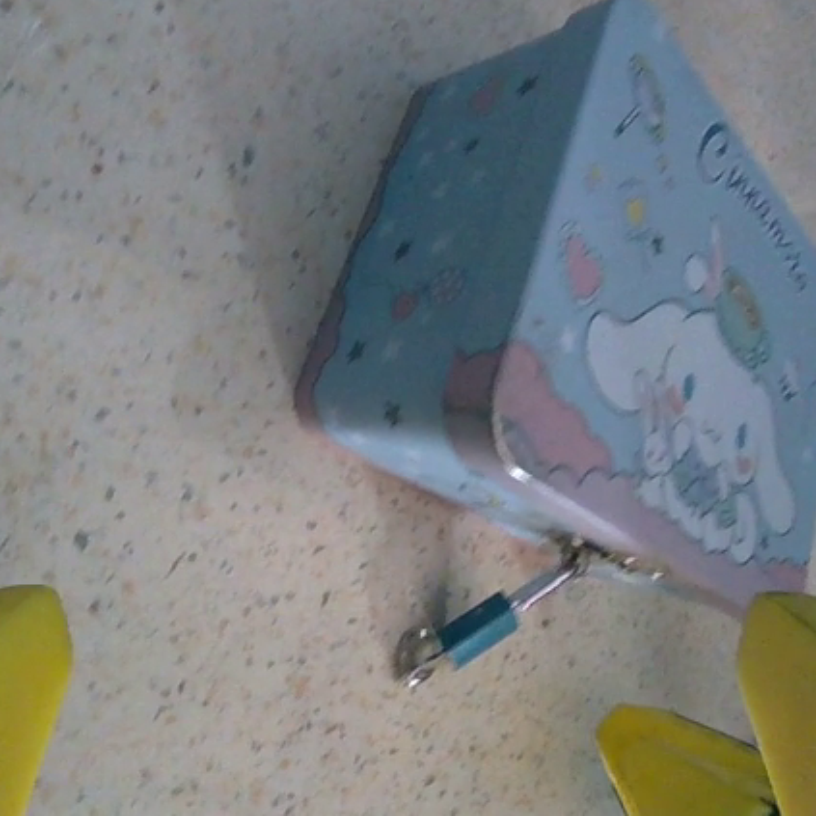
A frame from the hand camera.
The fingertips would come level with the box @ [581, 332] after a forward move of 8.8 cm.
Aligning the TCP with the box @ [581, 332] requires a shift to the right.
